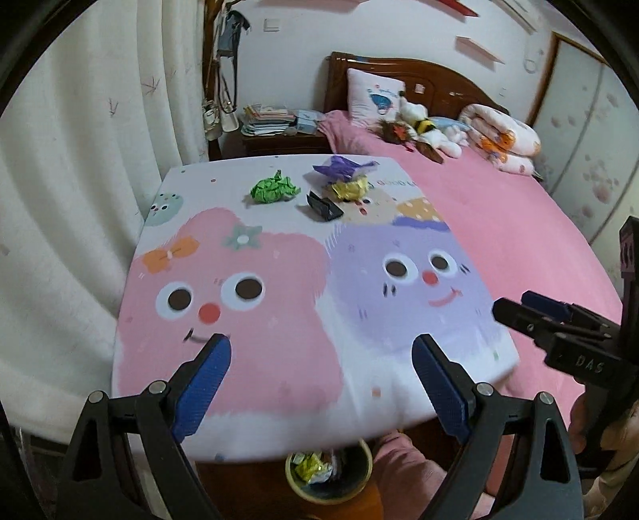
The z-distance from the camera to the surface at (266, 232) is 43 centimeters.
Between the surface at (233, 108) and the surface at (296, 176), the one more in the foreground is the surface at (296, 176).
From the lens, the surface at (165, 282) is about 35 centimeters away.
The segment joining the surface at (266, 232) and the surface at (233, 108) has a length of 89 centimeters.
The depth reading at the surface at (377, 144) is 105 centimeters.
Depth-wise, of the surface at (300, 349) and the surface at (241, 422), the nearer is the surface at (241, 422).
